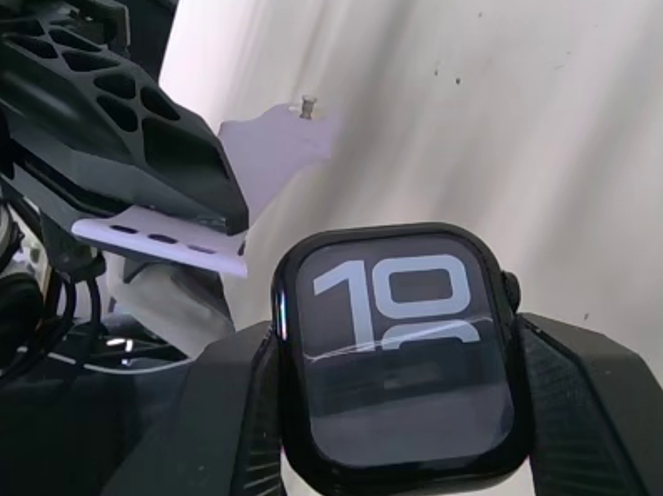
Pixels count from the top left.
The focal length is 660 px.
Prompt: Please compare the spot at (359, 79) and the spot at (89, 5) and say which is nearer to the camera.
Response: The spot at (89, 5)

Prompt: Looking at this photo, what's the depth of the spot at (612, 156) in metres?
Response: ~0.151 m

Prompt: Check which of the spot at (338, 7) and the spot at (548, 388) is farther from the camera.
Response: The spot at (338, 7)

